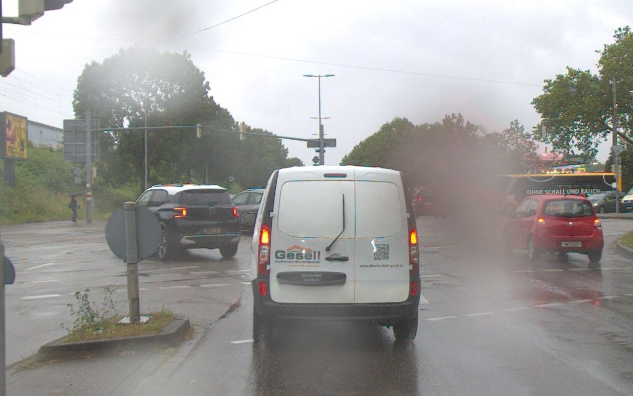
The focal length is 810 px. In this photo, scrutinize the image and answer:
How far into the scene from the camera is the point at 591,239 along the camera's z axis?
1743cm

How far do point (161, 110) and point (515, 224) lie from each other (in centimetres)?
5661

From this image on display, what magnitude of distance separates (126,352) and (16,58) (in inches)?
133

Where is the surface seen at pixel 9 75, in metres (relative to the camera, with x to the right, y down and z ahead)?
(-2.01, -0.77, 5.42)

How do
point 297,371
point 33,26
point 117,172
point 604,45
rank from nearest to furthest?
point 33,26 → point 297,371 → point 117,172 → point 604,45

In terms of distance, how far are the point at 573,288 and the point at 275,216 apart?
1154 centimetres

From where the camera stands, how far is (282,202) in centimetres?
780

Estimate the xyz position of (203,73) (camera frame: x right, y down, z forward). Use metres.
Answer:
(-9.25, -9.75, 66.98)

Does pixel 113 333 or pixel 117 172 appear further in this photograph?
pixel 117 172

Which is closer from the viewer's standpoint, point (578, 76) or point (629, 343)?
point (629, 343)

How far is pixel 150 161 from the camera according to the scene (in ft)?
223

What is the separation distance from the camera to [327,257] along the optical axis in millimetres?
7793

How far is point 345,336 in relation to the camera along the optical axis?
7898 millimetres

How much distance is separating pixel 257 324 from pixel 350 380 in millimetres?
1014

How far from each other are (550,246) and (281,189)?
36.9 ft

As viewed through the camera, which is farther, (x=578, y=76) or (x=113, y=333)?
(x=578, y=76)

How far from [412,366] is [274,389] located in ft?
4.30

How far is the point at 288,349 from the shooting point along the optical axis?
25.3ft

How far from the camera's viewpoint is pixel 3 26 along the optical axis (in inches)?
206

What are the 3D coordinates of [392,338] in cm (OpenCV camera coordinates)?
(74, 129, 780)

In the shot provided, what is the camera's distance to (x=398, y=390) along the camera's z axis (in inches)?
304

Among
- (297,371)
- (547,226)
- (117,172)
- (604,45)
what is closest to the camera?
(297,371)

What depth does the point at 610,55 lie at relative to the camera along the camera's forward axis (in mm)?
74431
